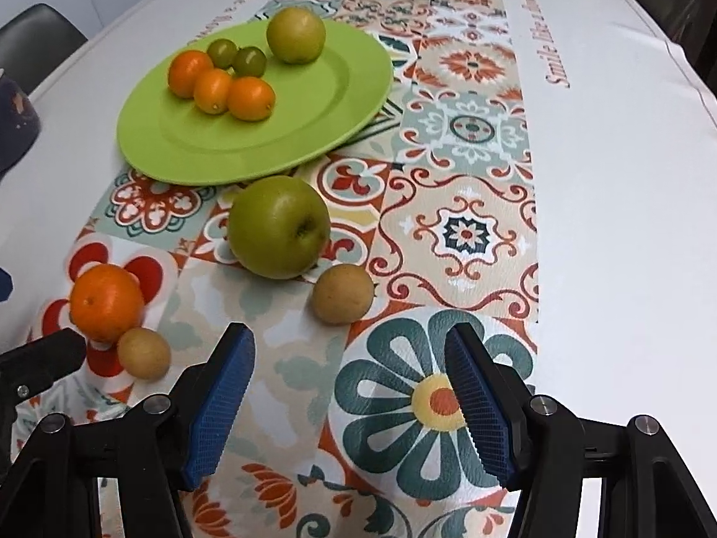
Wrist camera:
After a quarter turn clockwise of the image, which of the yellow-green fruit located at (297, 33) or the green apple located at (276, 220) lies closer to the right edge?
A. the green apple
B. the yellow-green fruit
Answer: B.
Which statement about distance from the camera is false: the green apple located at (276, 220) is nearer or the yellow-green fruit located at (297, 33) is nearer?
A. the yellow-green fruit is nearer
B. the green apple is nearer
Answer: A.
